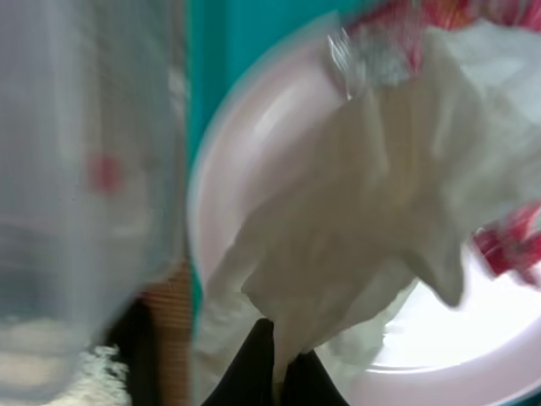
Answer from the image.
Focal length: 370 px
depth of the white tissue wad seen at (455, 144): 15.1 cm
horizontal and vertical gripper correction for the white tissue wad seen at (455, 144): 7.3 cm right and 2.9 cm up
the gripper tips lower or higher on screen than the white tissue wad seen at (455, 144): lower
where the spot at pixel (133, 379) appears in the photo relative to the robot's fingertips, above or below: below
